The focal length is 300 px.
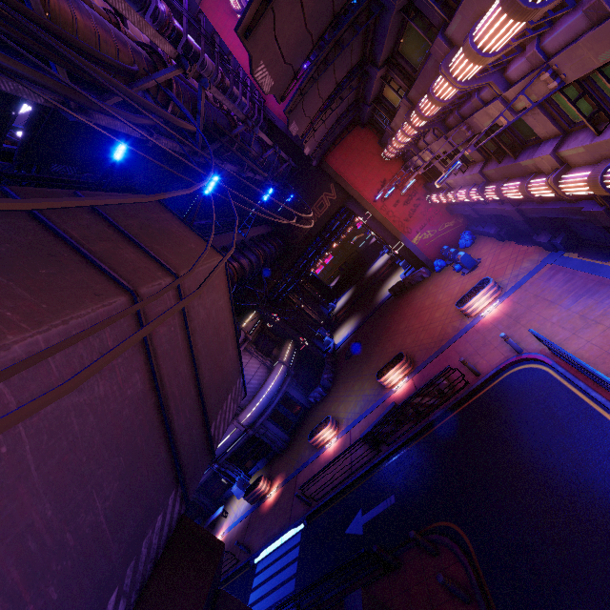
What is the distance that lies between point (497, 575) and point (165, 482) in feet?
28.8

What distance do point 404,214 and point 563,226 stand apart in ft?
38.9

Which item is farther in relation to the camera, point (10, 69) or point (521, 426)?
point (521, 426)

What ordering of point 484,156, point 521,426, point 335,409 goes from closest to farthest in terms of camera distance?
point 521,426
point 484,156
point 335,409

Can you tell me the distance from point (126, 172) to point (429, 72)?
15.1 m

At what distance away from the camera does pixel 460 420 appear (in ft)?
40.8

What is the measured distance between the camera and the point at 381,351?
22547 mm

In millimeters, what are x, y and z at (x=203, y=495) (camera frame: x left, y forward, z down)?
(9152, 27500, 17145)

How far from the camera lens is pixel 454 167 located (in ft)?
24.9

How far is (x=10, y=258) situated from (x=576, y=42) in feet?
34.5

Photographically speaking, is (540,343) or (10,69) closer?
(10,69)

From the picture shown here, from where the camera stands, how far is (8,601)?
319cm

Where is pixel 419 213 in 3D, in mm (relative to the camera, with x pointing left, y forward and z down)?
(-8996, 23891, -7205)

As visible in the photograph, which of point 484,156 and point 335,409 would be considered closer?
point 484,156

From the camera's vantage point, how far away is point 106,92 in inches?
246

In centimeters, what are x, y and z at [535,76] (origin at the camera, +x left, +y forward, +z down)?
(-522, 691, -517)

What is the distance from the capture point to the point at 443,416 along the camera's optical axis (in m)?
13.4

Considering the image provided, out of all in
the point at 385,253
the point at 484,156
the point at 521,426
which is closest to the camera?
the point at 521,426

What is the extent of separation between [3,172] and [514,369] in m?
16.4

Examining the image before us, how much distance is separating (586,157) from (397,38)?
310 inches

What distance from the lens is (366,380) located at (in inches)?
836

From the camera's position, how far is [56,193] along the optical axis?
5.90 m

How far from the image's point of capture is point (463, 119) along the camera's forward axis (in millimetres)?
11875
